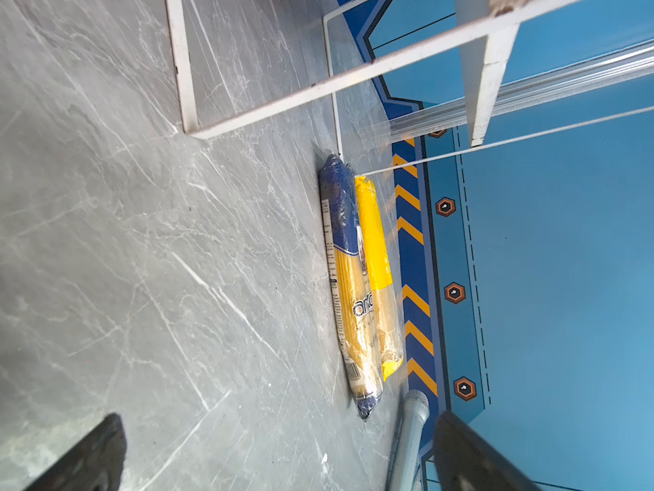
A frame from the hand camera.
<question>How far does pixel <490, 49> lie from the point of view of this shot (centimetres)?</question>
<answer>Pixel <490, 49> sits about 16 cm away.</answer>
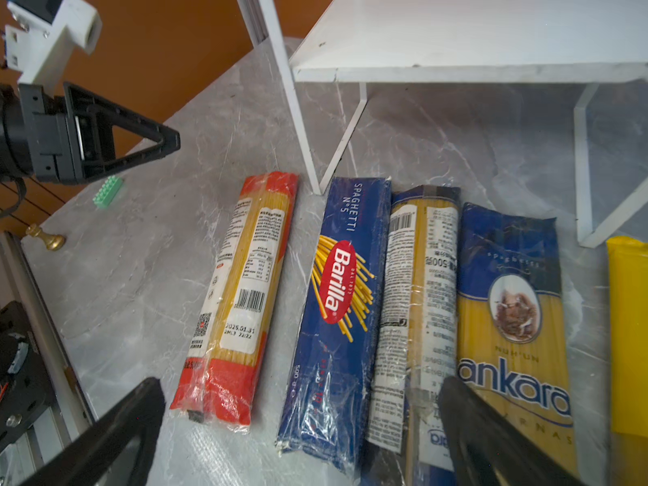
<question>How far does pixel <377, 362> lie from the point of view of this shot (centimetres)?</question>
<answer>Pixel <377, 362> sits about 24 cm away.</answer>
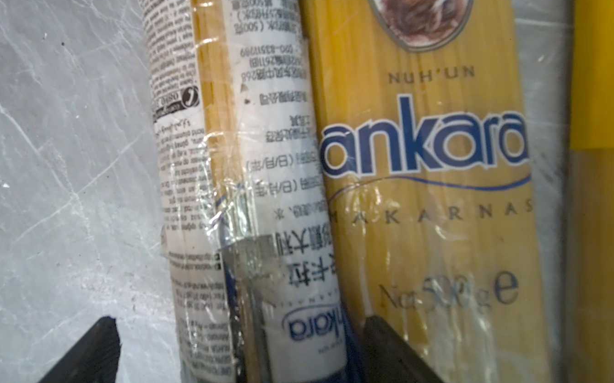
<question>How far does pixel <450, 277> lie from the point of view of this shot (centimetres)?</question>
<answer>Pixel <450, 277> sits about 11 cm away.</answer>
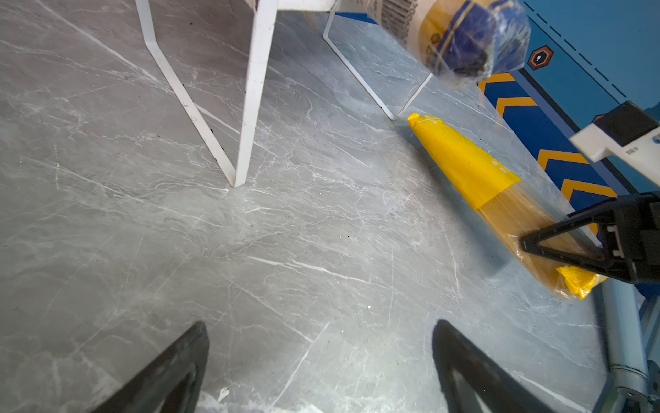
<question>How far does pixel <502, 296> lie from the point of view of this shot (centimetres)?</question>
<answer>Pixel <502, 296> sits about 30 cm away.</answer>
